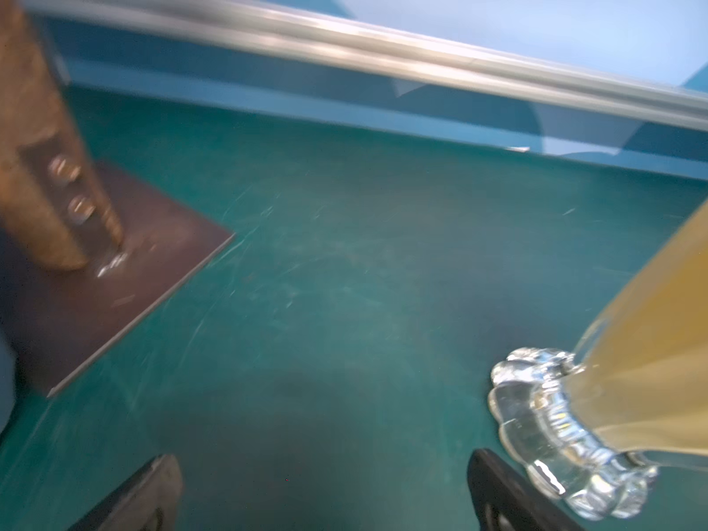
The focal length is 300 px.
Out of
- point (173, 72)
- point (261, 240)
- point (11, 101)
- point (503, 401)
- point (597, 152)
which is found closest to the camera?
point (11, 101)

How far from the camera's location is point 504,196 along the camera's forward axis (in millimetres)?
339

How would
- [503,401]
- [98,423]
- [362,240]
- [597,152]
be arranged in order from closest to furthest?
[98,423]
[503,401]
[362,240]
[597,152]

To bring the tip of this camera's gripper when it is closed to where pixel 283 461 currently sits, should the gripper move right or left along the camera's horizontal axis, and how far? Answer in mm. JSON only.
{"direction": "left", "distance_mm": 25}

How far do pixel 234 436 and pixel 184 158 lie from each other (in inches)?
8.82

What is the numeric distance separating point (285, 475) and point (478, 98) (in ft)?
1.386

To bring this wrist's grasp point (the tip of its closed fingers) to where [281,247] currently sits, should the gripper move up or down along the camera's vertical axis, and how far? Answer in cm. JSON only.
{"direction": "up", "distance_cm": 6.8}

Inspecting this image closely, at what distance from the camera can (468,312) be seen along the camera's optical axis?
0.226 meters

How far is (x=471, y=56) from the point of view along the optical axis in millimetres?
341

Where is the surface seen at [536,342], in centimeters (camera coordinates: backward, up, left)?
(-22.4, -5.2, -12.9)

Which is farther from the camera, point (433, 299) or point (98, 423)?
point (433, 299)

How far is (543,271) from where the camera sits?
0.908 ft

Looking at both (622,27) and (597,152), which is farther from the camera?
(597,152)

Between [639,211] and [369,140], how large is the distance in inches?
13.01

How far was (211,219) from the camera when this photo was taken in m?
0.219

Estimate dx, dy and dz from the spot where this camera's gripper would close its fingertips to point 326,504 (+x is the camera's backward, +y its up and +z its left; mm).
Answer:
(-40, -48, 4)

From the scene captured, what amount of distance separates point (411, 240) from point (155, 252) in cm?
19.5

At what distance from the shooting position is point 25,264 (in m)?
0.161

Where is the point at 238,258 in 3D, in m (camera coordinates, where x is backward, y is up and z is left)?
(-0.204, 0.004, 0.083)

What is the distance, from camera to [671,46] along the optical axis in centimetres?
39.9

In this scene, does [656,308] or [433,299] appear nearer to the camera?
[656,308]

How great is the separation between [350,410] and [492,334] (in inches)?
4.64

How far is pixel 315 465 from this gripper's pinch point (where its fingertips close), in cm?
6.1

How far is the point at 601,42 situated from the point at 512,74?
0.392 feet

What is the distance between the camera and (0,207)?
0.411 ft

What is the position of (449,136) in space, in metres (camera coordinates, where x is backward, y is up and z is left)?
(-0.408, 0.154, -0.120)

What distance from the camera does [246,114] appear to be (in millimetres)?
321
